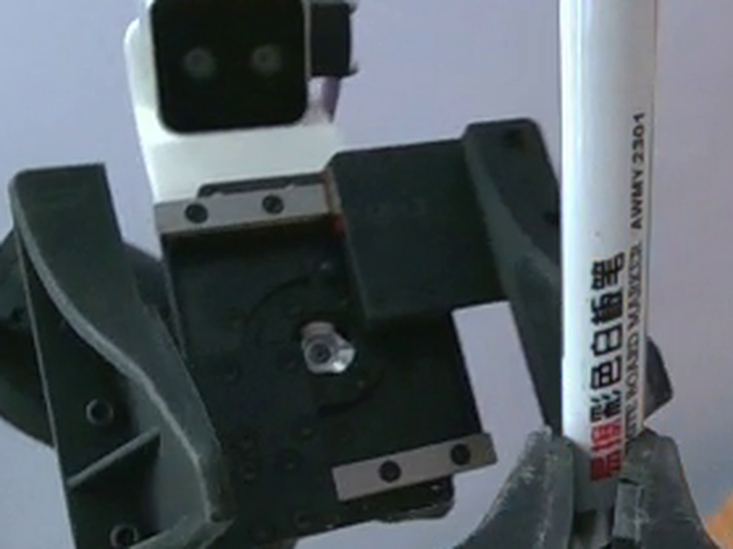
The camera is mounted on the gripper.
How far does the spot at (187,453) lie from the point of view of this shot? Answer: The depth is 225 millimetres.
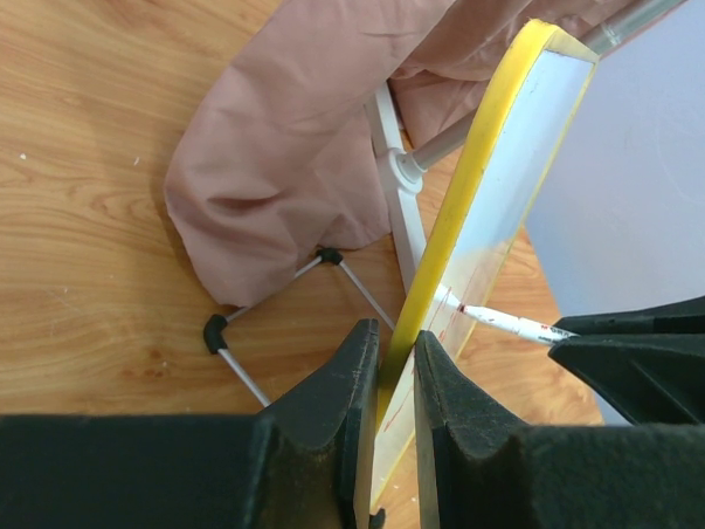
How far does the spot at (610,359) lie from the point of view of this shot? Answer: The depth is 226 millimetres.
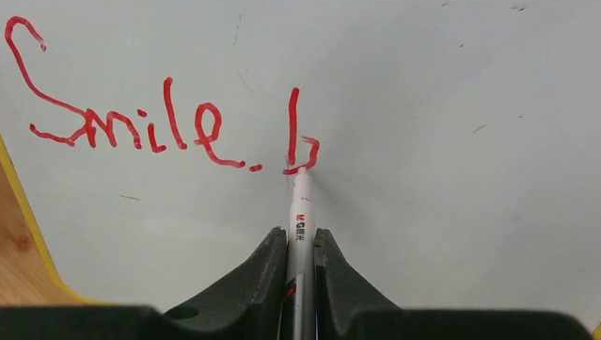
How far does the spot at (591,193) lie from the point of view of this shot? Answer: The depth is 172 millimetres.
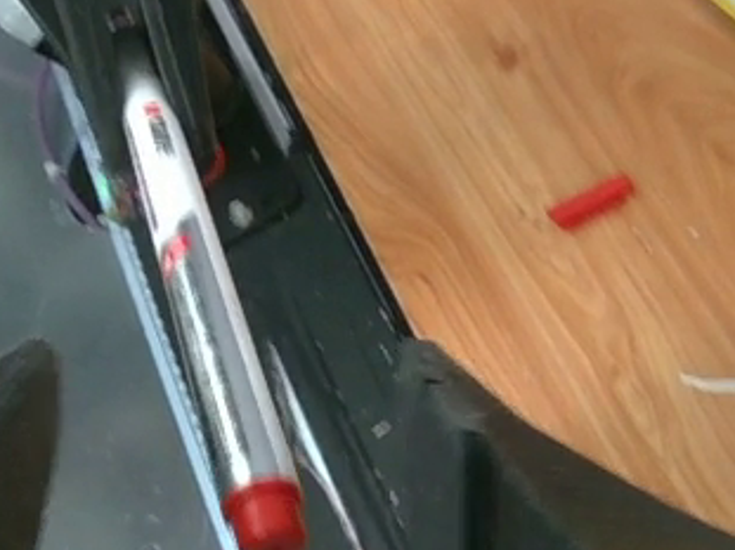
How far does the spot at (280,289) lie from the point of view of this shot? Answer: The depth is 557 millimetres.
